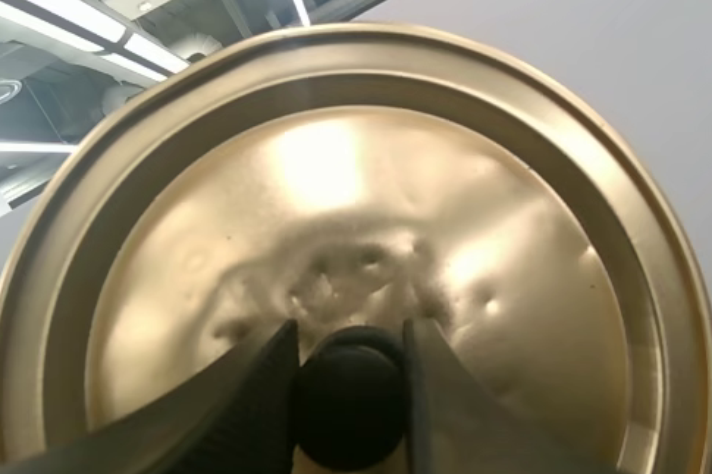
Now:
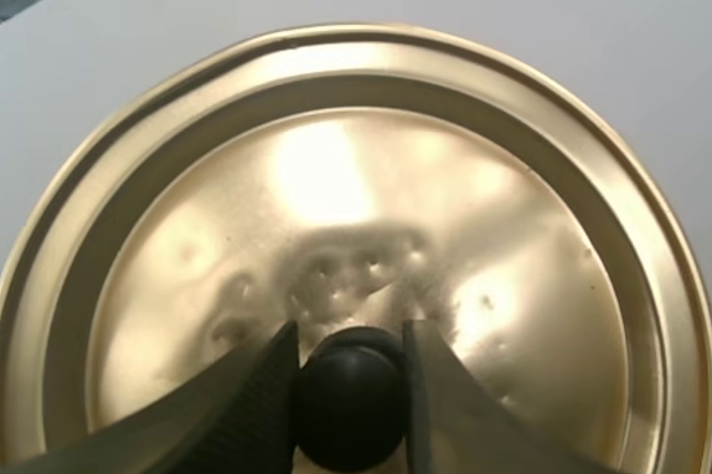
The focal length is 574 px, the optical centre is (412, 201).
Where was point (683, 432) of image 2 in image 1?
moved
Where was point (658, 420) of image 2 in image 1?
moved
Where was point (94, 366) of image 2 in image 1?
moved
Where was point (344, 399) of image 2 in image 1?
moved
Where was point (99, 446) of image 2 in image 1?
on the gripper
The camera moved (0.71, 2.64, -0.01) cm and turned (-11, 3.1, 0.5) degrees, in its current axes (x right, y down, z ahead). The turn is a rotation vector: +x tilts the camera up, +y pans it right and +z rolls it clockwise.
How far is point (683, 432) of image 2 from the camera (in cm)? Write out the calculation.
In image 1: it moved, so can't triangulate
Depth by eye ≈ 13.2 cm
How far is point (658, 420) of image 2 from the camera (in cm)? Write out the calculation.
In image 1: it moved, so can't triangulate
Depth by eye ≈ 13.4 cm
